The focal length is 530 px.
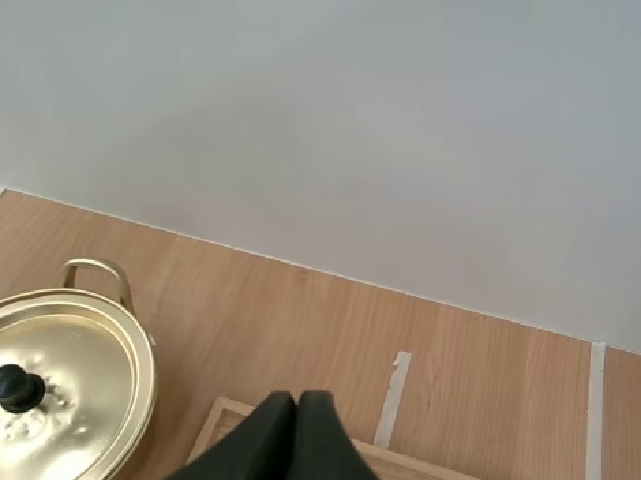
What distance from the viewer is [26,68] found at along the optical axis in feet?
1.37

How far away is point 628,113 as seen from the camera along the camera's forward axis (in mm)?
279

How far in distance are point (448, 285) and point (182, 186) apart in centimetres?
24.8

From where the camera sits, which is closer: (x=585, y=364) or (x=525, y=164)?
(x=525, y=164)

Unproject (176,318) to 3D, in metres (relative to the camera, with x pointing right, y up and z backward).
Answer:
(-0.128, -0.071, -0.480)

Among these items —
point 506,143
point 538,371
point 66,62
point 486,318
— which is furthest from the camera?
point 486,318

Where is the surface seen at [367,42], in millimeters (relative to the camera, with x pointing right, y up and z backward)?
(27, 110, -301)

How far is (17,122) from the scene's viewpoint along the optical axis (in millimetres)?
478

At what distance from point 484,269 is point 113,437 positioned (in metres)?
0.30

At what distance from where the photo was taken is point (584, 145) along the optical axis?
303 millimetres

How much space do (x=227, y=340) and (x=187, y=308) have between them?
5.1cm

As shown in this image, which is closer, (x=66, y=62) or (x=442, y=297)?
(x=66, y=62)

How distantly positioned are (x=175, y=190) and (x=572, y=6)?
34.7cm

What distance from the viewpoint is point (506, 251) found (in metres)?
0.40

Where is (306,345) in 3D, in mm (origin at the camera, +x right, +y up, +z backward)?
(-12, -92, -458)

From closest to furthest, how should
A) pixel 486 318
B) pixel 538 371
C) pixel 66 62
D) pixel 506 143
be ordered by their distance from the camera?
pixel 506 143 → pixel 66 62 → pixel 538 371 → pixel 486 318

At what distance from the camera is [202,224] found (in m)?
0.51

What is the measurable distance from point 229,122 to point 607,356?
37.0 centimetres

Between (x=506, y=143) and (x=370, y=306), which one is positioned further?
(x=370, y=306)

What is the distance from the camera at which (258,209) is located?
46.2 centimetres

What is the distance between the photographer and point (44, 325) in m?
0.40

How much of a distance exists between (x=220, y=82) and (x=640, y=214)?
0.946ft

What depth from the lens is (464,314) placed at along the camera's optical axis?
471mm
